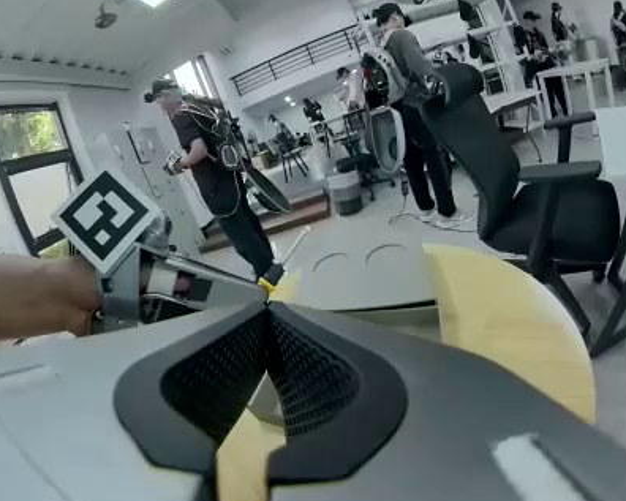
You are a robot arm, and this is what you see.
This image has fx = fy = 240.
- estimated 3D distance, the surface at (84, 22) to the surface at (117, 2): 0.40m
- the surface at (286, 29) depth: 4.98m
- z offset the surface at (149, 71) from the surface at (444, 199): 0.50m
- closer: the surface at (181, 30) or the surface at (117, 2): the surface at (117, 2)
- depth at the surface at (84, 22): 0.91m
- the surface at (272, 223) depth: 2.88m
